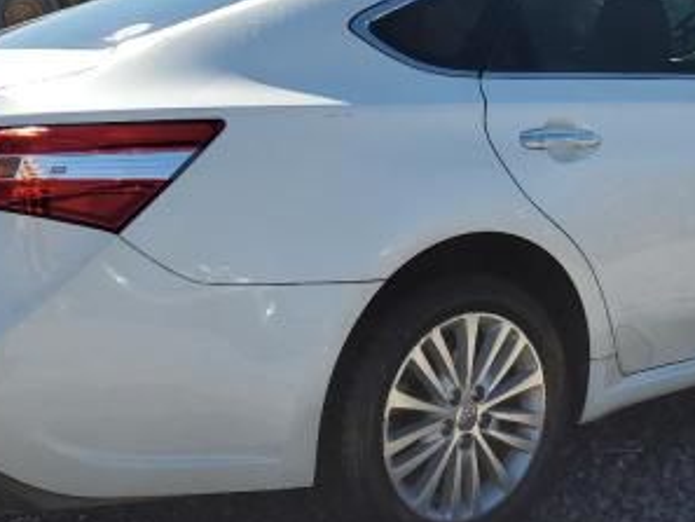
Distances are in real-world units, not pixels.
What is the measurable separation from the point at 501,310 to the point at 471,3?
2.65 ft

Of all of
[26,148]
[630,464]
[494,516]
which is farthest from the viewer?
[630,464]

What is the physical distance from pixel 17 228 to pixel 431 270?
982 millimetres

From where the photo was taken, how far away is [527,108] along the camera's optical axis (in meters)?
3.09

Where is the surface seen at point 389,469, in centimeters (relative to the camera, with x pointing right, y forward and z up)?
(11, 298, -51)

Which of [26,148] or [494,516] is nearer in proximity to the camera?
[26,148]

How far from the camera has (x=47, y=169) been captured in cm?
252

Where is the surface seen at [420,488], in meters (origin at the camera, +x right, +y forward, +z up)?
(0.19, 3.07, -0.58)

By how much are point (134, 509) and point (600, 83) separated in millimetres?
1786

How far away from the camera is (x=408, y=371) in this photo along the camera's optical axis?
2998mm

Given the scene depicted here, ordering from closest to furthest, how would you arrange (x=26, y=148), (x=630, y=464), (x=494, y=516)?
(x=26, y=148)
(x=494, y=516)
(x=630, y=464)

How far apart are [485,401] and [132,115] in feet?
3.85

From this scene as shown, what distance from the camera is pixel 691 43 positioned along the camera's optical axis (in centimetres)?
358

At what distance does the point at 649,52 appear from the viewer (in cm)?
346

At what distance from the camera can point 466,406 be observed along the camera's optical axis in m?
3.09

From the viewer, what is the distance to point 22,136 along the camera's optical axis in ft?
8.31

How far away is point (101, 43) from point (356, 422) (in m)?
1.10

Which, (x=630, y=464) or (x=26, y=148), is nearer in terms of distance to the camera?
(x=26, y=148)

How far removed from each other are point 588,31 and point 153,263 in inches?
58.8

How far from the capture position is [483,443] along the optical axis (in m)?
3.14

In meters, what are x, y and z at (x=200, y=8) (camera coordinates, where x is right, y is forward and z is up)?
(-0.37, 3.10, 0.63)

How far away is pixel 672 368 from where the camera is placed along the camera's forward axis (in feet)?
11.5
